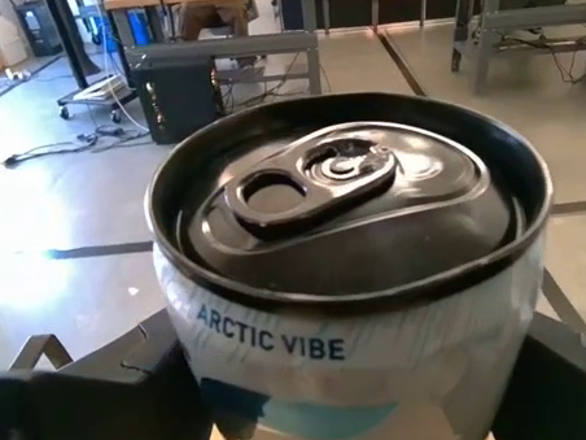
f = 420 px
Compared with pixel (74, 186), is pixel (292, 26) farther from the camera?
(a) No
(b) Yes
(b)
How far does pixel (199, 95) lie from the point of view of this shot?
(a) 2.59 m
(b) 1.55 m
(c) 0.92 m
(a)
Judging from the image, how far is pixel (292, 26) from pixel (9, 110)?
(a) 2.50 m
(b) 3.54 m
(a)
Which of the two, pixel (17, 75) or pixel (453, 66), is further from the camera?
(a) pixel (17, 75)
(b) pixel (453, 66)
(a)
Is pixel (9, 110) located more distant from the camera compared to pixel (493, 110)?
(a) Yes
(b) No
(a)
